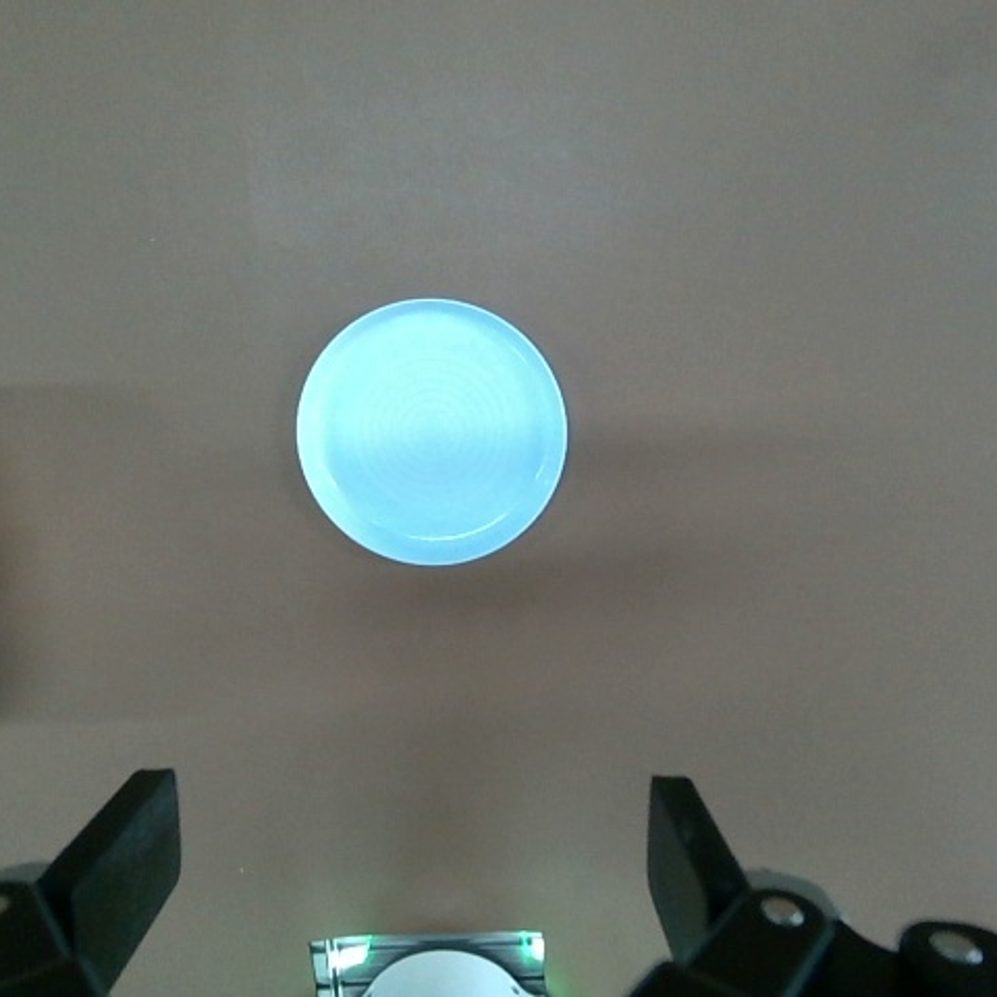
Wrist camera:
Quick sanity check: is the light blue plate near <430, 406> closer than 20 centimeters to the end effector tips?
no
